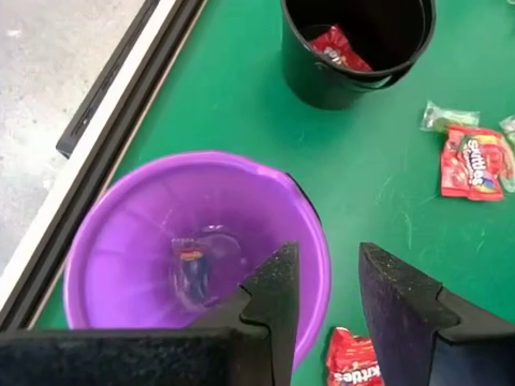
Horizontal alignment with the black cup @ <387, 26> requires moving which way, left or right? right
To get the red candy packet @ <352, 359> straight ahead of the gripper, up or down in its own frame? Go down.
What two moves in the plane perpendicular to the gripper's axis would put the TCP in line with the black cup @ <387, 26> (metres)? Move the gripper 0.086 m right and 0.101 m up.
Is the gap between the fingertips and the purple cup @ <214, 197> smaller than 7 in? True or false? False
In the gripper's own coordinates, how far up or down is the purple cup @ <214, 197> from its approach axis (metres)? It's 0.049 m down.
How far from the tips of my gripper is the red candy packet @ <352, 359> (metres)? Around 0.286 m, I'd say.
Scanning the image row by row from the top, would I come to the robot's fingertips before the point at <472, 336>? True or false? True.
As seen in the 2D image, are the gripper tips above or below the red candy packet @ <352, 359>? In the 2D image, the gripper tips are above the red candy packet @ <352, 359>.
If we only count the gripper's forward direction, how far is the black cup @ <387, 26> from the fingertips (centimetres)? That'd be 32.5 cm.
